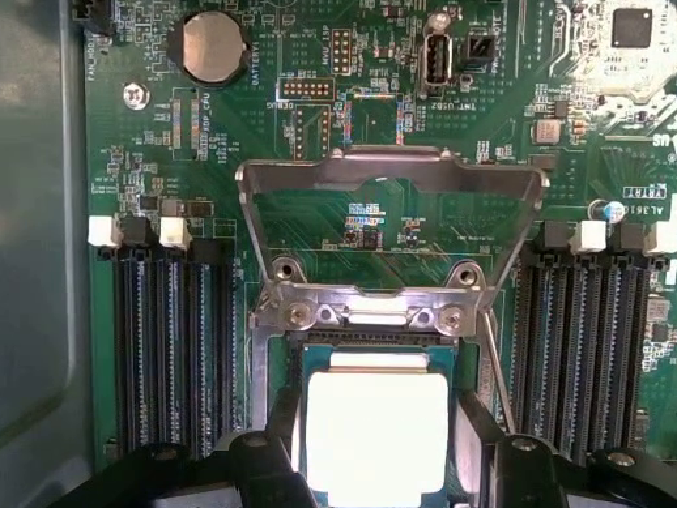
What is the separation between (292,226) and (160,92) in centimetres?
5.7

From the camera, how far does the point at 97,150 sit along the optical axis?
0.516ft

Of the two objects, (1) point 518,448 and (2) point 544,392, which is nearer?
(1) point 518,448

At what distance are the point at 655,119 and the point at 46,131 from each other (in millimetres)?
175

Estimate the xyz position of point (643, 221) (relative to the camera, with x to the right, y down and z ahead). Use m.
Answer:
(0.091, -0.010, 0.154)

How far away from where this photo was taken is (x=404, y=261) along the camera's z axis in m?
0.158

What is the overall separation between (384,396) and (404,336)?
0.021 m

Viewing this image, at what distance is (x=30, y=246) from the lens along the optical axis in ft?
0.447

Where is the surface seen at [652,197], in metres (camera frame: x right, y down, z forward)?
(0.094, -0.017, 0.153)

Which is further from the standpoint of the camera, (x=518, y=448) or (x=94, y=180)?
(x=94, y=180)

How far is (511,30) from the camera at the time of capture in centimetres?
14.9

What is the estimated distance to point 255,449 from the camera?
10.2 cm

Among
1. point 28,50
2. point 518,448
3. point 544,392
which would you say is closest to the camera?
point 518,448

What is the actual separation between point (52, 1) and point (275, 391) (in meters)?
0.131

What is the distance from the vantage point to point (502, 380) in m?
0.158

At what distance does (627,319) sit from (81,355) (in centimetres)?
16.8

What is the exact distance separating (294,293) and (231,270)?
0.021 m

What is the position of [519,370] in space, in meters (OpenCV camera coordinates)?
(0.055, 0.036, 0.157)

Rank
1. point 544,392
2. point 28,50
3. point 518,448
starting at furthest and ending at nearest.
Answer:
point 544,392
point 28,50
point 518,448

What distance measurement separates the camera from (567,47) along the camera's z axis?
0.149 meters

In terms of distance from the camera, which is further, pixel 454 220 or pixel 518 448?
pixel 454 220

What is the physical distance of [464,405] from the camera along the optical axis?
0.444 ft

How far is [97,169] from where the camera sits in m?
0.158
